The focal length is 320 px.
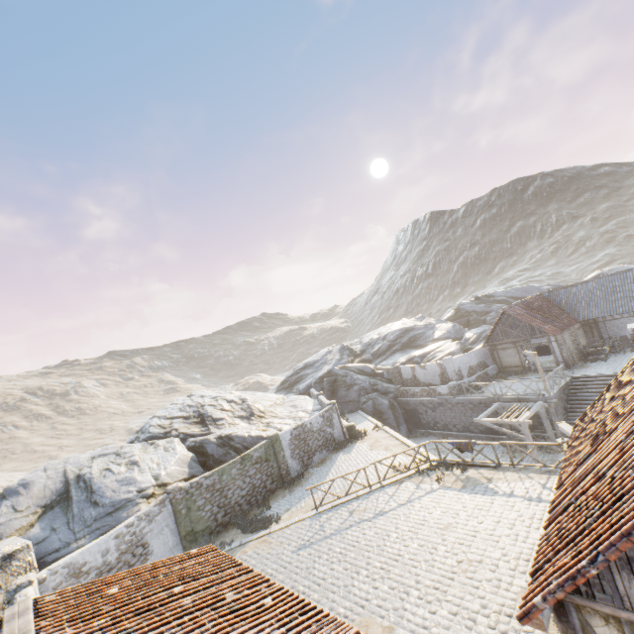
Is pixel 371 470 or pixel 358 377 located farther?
pixel 358 377

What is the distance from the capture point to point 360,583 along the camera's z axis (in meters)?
10.5

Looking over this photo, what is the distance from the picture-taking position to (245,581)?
7.45m

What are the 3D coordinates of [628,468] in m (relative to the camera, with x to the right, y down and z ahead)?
(4.84, 2.35, 4.92)

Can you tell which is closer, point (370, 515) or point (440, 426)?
point (370, 515)

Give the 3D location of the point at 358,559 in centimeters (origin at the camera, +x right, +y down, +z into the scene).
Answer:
(152, 893, 1169)

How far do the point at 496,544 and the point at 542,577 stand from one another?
6480 millimetres

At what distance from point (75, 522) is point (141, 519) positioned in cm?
325

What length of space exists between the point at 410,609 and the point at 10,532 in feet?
57.5

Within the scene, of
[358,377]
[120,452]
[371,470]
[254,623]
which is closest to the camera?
[254,623]

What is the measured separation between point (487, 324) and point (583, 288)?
1597cm

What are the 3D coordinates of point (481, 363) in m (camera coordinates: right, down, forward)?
(15.41, 4.30, 29.61)

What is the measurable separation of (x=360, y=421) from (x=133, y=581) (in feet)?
74.7

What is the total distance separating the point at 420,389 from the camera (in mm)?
30078

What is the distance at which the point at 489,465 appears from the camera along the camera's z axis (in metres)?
14.9

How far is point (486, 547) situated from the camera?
1041cm

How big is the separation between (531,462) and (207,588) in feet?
68.6

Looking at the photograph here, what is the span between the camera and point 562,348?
25.2 meters

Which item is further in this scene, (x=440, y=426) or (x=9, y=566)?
(x=440, y=426)

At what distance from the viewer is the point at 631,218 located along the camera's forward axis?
76562 mm

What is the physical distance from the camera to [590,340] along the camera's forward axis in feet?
88.4

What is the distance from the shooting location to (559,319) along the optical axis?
27172mm

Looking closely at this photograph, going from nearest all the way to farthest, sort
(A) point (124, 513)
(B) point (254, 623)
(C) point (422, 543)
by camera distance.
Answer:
(B) point (254, 623)
(C) point (422, 543)
(A) point (124, 513)
